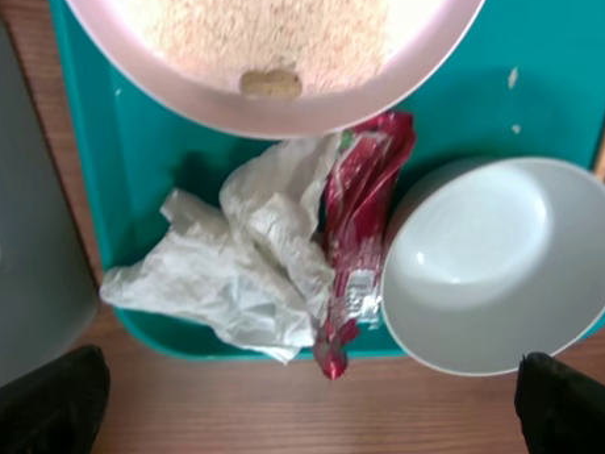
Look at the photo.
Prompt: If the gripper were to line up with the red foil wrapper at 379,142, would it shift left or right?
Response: Right

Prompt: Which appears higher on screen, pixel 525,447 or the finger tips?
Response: The finger tips

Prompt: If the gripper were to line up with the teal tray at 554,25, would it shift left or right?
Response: Right

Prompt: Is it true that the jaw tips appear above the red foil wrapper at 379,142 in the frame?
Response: No

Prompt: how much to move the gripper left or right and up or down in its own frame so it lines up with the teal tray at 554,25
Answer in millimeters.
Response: 116 mm right, 66 mm up

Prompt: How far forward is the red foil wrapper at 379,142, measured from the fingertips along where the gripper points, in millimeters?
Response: Approx. 135 mm

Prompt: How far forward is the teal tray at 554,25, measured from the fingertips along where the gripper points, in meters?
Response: Approx. 0.154 m

